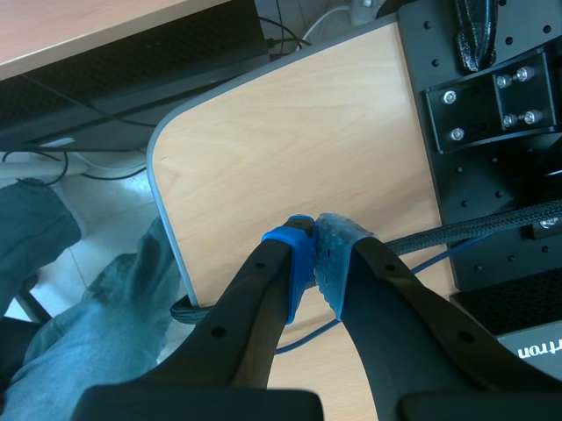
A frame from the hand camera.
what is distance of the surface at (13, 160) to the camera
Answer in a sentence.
It's roughly 36.3 inches from the lens.
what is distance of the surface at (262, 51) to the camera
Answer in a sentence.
It's roughly 18.0 inches from the lens.
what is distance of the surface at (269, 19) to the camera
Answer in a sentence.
It's roughly 38.7 inches from the lens.
